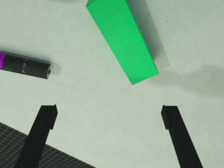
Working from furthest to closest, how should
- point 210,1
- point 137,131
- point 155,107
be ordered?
point 137,131 > point 155,107 > point 210,1

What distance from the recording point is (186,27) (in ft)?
0.723

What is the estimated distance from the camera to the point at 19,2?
0.663 ft

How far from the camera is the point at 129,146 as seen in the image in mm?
369

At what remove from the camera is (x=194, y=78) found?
267mm

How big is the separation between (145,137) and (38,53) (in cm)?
24.8

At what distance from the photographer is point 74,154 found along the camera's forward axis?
381mm

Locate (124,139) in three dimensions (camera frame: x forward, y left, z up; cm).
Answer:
(35.4, -2.4, -11.2)

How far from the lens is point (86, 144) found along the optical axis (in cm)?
36.1

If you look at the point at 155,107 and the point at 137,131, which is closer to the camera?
the point at 155,107

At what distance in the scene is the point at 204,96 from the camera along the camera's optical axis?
288mm

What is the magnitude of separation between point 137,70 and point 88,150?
23.4 centimetres

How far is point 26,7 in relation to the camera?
0.205 m

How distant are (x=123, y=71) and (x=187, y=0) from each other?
0.118m

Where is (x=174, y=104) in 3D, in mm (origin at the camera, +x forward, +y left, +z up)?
(299, -106, -35)

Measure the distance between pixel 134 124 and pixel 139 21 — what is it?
0.186 meters
